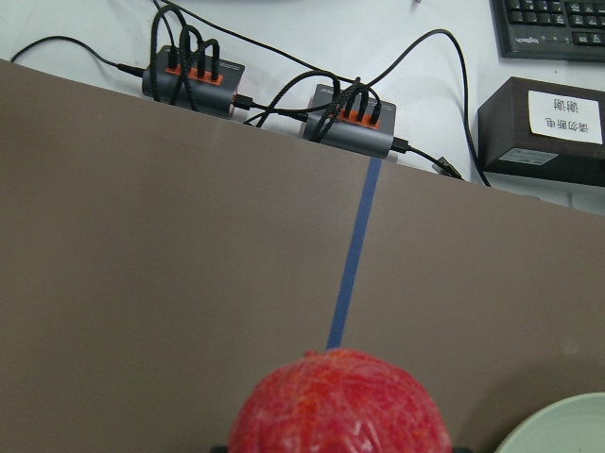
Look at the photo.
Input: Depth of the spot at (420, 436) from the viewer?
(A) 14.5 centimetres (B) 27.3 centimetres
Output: A
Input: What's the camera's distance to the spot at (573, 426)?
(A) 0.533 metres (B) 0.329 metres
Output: B
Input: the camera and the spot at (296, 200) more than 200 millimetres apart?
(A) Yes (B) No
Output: A
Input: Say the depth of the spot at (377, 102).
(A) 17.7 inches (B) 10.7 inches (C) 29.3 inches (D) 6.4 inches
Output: A
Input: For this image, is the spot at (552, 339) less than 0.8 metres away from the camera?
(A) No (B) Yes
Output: B
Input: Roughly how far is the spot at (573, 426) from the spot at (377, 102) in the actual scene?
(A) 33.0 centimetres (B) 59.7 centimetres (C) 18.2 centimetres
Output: A
